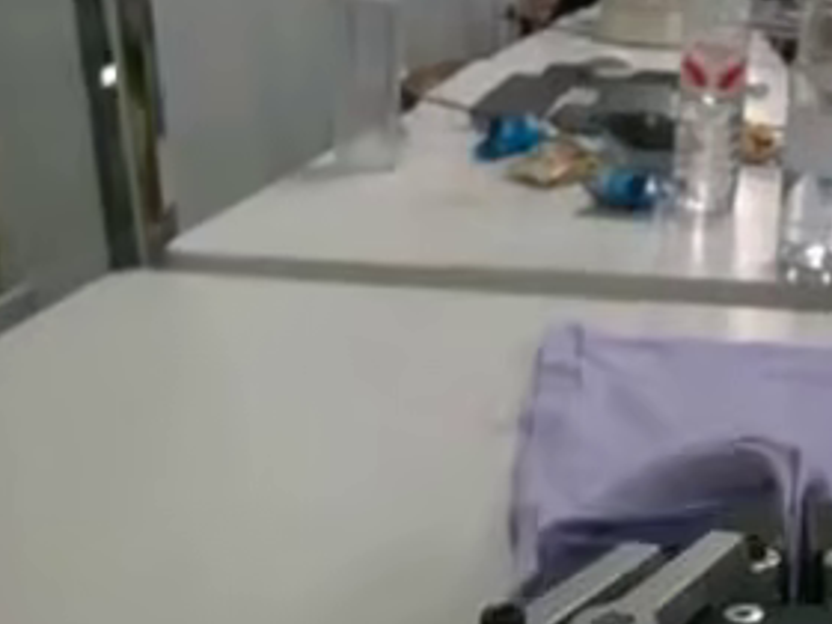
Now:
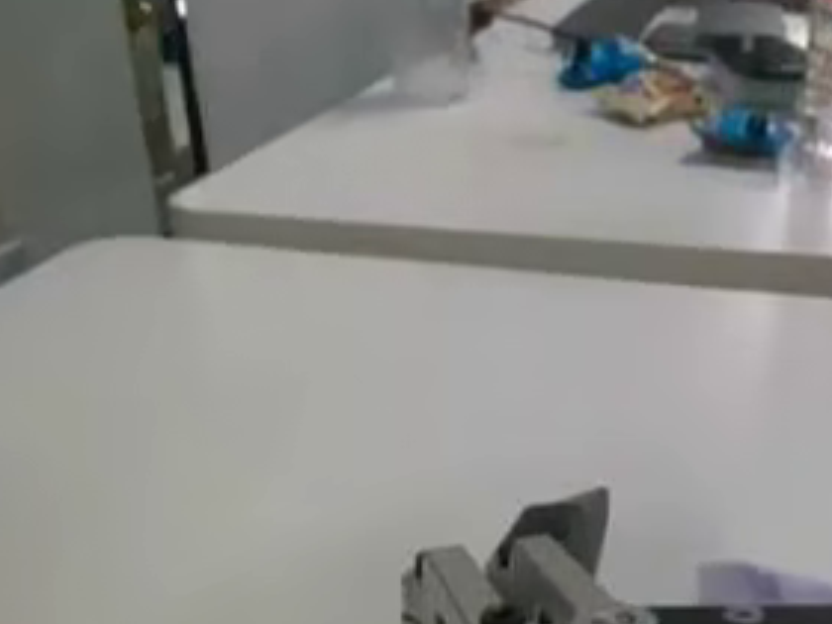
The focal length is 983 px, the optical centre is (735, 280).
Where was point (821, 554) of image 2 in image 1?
[649, 446]
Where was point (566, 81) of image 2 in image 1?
[481, 152]
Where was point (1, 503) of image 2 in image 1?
[98, 429]
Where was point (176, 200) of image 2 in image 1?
[174, 245]
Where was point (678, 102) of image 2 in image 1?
[575, 167]
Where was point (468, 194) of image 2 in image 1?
[403, 239]
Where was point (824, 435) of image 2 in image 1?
[661, 384]
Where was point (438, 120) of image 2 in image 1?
[374, 184]
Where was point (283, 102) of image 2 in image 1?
[210, 178]
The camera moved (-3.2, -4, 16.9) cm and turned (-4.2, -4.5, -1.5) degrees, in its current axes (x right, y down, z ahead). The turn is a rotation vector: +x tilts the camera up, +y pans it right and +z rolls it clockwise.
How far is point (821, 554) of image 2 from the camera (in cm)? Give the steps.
Same point in image 1: (649, 446)
Lens distortion: small
With the camera's turn undone = (649, 446) rotated by (4.2, 4.5, 1.5) degrees = (724, 371)
Parallax in y = 371 - 554 = -183 px
Pixels from centre = 371 - 280 = 91 px
Depth = (focal length × move down - pixels from centre × move ahead) / parallax = (983 × (-4) - 91 × 16.9) / (-183) = (-3932 - 1537.9) / (-183) = -5469.9 / (-183) = 29.9 cm
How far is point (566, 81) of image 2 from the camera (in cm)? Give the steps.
Same point in image 1: (481, 152)
Lens distortion: small
With the camera's turn undone = (481, 152) rotated by (4.2, 4.5, 1.5) degrees = (564, 75)
Parallax in y = 75 - 81 = -6 px, too small to triangulate
Depth by eye ≈ 84.6 cm
